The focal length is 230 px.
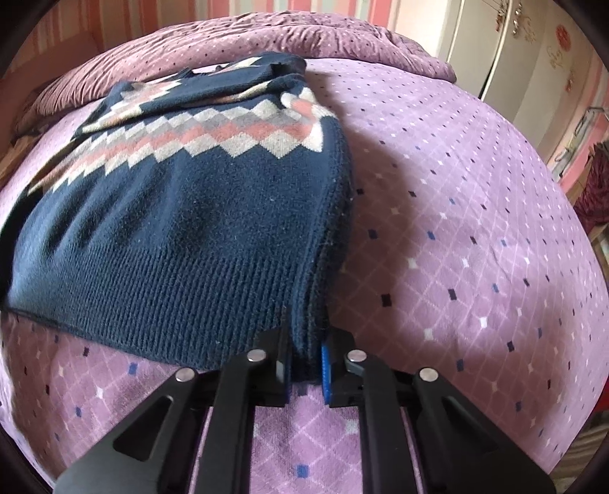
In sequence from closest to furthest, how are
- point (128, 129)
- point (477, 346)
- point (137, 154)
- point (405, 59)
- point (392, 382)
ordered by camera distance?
point (392, 382) < point (477, 346) < point (137, 154) < point (128, 129) < point (405, 59)

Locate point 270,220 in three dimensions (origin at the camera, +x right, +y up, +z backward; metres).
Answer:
(-0.024, 0.021, -0.163)

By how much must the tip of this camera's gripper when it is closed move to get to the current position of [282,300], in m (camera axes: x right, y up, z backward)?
(-0.013, 0.008, -0.002)

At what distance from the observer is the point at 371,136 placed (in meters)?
0.266

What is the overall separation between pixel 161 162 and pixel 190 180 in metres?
0.064

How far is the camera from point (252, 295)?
0.131 meters

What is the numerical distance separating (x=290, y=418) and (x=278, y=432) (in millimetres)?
11

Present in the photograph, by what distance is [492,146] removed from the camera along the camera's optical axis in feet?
1.038

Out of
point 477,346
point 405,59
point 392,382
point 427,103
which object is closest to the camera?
point 392,382

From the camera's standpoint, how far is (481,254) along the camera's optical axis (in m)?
0.166

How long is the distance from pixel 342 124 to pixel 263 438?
335mm

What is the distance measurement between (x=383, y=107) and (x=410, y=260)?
0.308 m

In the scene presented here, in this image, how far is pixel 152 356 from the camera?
0.105 meters

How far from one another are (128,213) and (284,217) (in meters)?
0.138

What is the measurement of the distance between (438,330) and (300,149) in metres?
0.199

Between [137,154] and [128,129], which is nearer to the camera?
[137,154]

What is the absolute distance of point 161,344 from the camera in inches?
4.30

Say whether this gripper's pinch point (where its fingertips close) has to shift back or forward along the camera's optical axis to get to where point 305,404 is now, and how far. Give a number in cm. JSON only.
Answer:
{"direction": "back", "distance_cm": 2.4}

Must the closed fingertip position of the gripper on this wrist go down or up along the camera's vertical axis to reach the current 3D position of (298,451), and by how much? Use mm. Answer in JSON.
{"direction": "down", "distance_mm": 67}

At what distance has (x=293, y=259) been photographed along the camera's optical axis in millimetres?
146

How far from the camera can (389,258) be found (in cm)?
15.8

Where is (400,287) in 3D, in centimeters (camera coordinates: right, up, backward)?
(6.3, -2.5, -14.5)

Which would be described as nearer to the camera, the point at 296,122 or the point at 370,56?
the point at 296,122

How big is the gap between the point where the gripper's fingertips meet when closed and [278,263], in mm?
36

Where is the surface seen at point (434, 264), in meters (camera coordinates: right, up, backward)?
(0.096, -0.010, -0.157)

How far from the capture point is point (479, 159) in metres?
0.274

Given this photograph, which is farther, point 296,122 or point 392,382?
point 296,122
